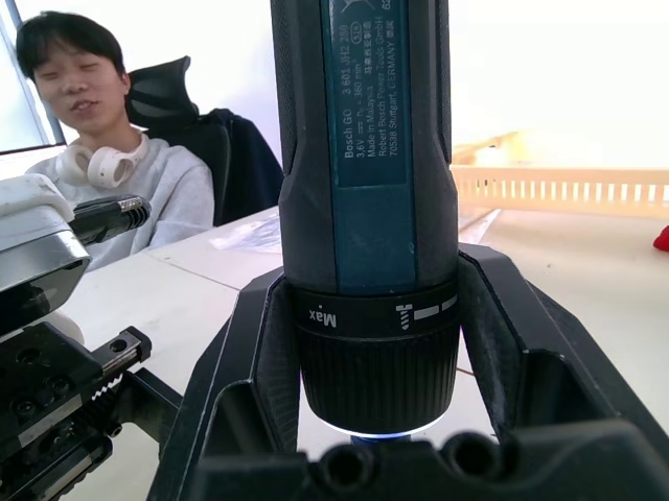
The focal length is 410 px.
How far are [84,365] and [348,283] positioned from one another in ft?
0.359

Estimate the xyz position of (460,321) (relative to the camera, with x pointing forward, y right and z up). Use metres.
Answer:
(0.089, 0.027, -0.016)

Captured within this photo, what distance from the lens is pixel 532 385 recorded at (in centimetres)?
6.2

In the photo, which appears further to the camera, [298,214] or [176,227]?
[176,227]

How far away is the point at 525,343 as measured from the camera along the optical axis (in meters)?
0.060

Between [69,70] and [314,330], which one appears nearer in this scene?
[314,330]

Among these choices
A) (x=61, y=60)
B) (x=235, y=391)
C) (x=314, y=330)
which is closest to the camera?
(x=235, y=391)

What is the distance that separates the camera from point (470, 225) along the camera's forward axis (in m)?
0.489

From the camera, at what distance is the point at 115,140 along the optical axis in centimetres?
84.8

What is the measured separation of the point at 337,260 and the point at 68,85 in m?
0.959

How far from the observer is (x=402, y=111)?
6.9 centimetres

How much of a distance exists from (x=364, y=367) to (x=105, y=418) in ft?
0.387

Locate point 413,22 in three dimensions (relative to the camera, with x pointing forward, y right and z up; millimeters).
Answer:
(66, 13, 37)

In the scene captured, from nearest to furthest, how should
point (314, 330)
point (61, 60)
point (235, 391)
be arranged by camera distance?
point (235, 391) < point (314, 330) < point (61, 60)

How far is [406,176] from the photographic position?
71mm

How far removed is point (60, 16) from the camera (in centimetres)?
79.1

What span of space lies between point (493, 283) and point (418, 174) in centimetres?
2.4

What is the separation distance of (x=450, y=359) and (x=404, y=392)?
0.013 metres

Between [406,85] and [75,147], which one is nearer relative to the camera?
[406,85]

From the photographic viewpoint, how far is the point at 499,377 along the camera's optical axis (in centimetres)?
6.8

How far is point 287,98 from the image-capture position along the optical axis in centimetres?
7.4

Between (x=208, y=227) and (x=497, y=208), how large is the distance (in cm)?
56.8

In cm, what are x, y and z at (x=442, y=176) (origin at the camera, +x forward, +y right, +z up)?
(7.4, 2.0, 1.3)
